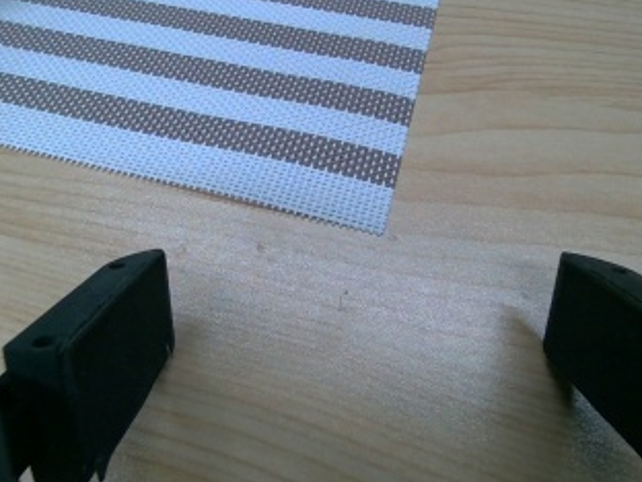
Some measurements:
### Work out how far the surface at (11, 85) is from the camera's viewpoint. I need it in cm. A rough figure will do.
Maybe 14cm.

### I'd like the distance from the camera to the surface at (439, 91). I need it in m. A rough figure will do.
0.14m from the camera.

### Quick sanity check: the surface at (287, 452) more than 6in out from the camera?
No.

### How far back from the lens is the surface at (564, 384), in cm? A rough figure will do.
The camera is 10cm from the surface at (564, 384).

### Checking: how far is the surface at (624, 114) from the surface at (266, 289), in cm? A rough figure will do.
12cm

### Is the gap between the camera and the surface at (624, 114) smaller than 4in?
No.

